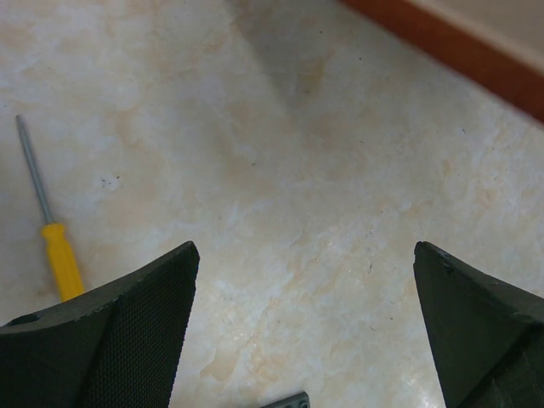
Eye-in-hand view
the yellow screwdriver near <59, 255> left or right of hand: Left
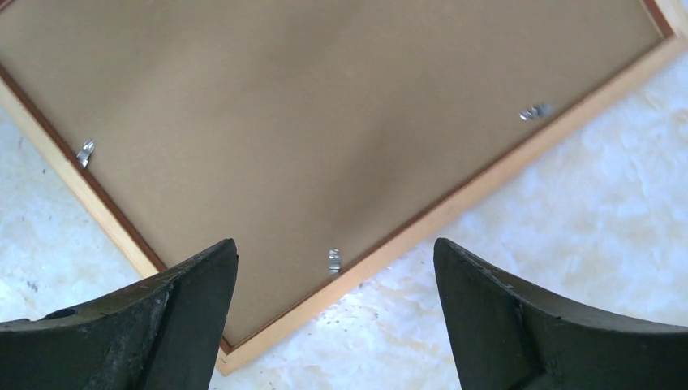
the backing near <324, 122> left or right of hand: Left
